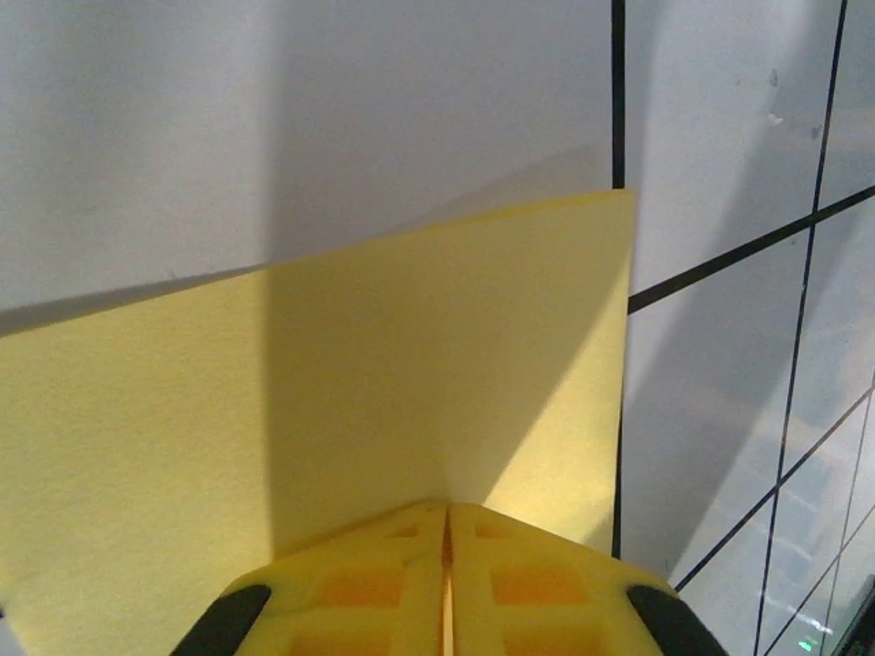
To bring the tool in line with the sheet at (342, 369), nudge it left.
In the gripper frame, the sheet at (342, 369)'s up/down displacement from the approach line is 3.5 cm up.
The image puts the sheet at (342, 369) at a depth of 7.4 cm.
